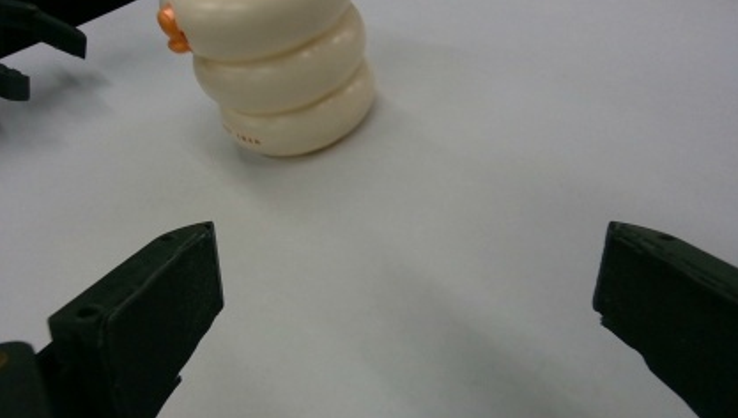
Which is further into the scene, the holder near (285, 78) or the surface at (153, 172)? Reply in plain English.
I'd go with the surface at (153, 172).
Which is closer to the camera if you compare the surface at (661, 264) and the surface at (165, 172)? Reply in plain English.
It looks like the surface at (661, 264) is nearer.
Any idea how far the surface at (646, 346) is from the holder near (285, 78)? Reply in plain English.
roughly 18.0 cm
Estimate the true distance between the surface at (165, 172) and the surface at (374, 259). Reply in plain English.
Looks like 16.1 cm.
